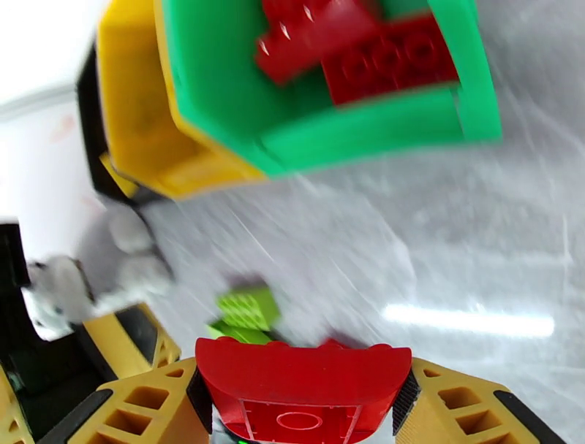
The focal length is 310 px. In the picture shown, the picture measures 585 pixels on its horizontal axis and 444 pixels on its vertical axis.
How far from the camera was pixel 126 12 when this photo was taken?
170 mm

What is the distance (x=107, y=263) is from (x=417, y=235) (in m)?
0.37

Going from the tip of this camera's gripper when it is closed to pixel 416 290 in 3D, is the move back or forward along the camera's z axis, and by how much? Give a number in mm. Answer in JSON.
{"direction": "forward", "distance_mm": 83}

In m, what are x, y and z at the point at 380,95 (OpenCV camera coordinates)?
(0.035, -0.057, 0.126)

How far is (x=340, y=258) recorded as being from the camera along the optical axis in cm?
20.2

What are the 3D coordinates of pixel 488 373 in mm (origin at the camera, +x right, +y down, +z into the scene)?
(122, 98, 154)

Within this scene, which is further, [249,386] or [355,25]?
[355,25]

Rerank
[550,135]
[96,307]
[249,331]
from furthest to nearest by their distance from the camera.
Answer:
[96,307]
[249,331]
[550,135]

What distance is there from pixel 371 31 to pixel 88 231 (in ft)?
1.38

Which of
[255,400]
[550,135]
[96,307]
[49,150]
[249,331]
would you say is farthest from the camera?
[49,150]

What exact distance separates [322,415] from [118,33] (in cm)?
29.4

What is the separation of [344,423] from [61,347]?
0.15 meters

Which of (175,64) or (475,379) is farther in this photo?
(175,64)

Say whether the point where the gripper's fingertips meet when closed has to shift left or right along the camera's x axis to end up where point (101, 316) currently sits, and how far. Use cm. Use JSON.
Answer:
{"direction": "left", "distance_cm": 9.7}

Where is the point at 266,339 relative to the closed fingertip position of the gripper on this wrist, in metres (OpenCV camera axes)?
(-0.036, 0.063, 0.191)

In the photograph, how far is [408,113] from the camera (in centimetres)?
10.3

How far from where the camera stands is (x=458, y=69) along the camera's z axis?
2.83 inches

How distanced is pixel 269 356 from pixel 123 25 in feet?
0.91

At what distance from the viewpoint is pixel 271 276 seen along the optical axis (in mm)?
253

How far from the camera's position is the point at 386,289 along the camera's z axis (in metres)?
0.19

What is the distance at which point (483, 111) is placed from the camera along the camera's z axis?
3.34 inches

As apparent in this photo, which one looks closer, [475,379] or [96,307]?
[475,379]

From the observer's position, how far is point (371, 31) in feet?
0.36

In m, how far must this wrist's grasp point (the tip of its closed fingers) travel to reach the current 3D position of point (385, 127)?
0.09

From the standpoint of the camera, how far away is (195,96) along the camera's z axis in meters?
0.12

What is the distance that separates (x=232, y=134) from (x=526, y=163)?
139 millimetres

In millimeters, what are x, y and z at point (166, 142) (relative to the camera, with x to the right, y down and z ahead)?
(-111, -67, 232)
